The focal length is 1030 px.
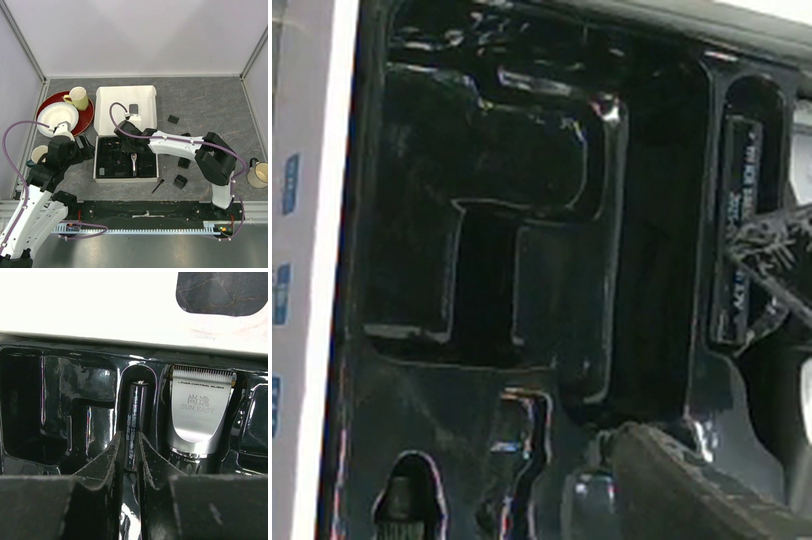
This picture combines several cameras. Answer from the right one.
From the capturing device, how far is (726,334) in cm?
30.9

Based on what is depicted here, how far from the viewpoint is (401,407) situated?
0.829 feet

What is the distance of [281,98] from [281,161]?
0.02 m

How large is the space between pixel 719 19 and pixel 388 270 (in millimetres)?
115

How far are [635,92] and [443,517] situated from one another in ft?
0.46

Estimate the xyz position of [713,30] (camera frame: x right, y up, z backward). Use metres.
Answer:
(0.046, 0.067, -0.304)

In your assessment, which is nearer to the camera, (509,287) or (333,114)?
(333,114)

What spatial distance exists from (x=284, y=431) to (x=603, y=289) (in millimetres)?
120

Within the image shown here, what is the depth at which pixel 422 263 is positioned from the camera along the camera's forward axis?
302 mm

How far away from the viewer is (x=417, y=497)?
254mm

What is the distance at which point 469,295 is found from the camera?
308 millimetres

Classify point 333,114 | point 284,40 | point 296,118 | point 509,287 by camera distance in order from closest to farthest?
1. point 333,114
2. point 296,118
3. point 284,40
4. point 509,287

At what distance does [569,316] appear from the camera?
1.052 ft

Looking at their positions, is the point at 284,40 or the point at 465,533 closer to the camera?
the point at 465,533

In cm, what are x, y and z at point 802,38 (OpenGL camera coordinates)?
(7.3, 6.6, -31.7)

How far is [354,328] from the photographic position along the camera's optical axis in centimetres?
24.6

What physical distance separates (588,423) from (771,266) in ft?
0.21

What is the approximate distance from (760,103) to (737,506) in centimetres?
22.0

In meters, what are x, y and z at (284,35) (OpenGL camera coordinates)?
(-0.074, 0.067, -0.290)

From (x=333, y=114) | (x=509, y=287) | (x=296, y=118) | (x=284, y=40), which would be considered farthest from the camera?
(x=509, y=287)

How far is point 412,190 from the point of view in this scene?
30.2 centimetres

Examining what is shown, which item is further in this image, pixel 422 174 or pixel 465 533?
pixel 422 174

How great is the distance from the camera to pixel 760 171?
31.6 centimetres
